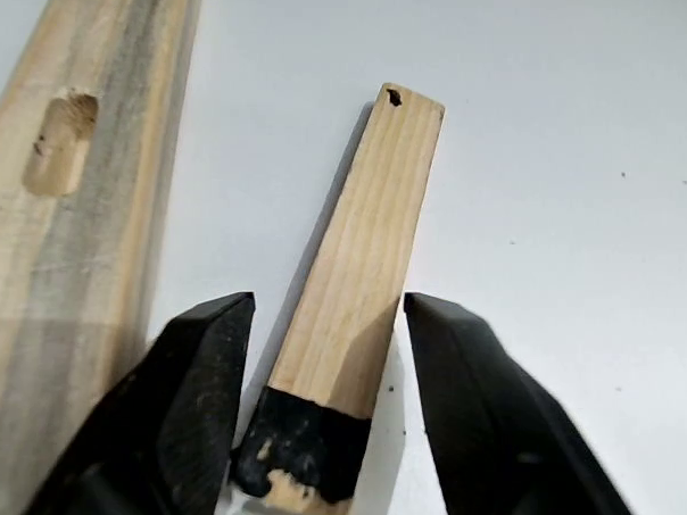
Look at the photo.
A string stretched from the short crossbar at pixel [359, 275] to point [480, 357] would measure 2.0 inches.
In terms of distance to the camera, between point [480, 357] and point [267, 246] the larger belongs to point [267, 246].
Judging by eye, the short crossbar at pixel [359, 275] is 4.3 inches from the camera.
